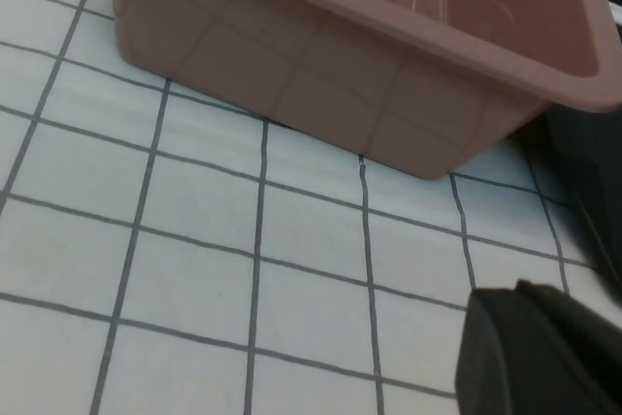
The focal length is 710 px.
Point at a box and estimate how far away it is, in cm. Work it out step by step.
Location: (361, 68)
Edge pixels: (114, 25), (615, 25)
Size in the image = 615 - 114 = 501 px
Real size ~ 20.9 cm
Distance = focal length * real size / size in the image = 710 * 20.9 / 501 = 29.6 cm
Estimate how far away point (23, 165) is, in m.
0.262
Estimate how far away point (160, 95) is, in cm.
31.1
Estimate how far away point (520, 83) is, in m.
0.248
